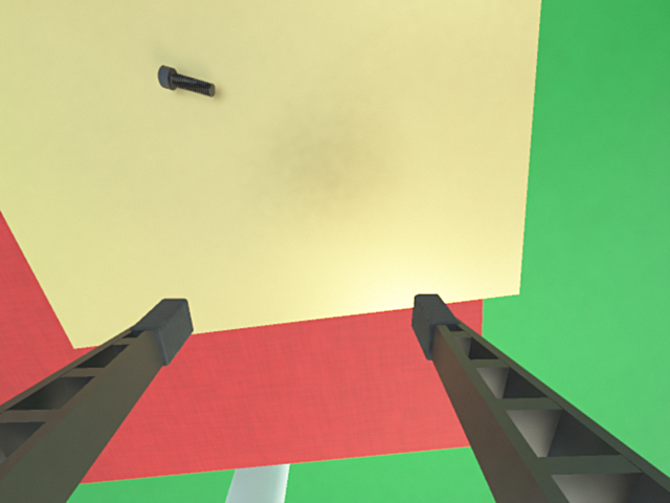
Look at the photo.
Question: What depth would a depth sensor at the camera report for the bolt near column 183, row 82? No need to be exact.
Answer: 174 millimetres

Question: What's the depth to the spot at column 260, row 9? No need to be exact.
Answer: 170 millimetres

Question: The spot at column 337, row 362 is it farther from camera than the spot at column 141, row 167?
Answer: yes

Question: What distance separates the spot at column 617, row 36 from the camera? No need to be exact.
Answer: 857 millimetres

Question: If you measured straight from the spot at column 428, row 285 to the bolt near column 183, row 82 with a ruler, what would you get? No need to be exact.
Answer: 215 millimetres

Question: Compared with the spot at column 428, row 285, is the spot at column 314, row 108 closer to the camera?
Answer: yes

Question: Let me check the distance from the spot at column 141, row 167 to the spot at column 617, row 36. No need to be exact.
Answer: 1297 millimetres

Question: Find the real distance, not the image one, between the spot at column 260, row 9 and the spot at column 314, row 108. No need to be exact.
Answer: 60 millimetres

